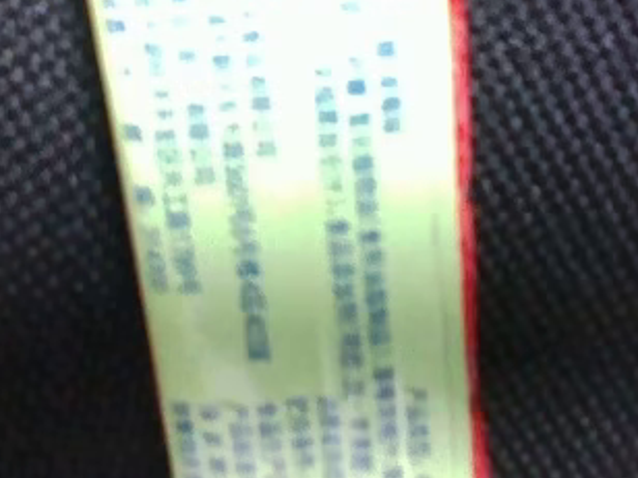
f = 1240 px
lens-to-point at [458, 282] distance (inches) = 4.2
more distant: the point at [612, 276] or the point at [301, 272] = point at [612, 276]
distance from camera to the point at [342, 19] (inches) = 3.8
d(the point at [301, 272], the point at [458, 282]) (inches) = 0.5
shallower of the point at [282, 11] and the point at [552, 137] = point at [282, 11]
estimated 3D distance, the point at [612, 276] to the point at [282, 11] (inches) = 2.0
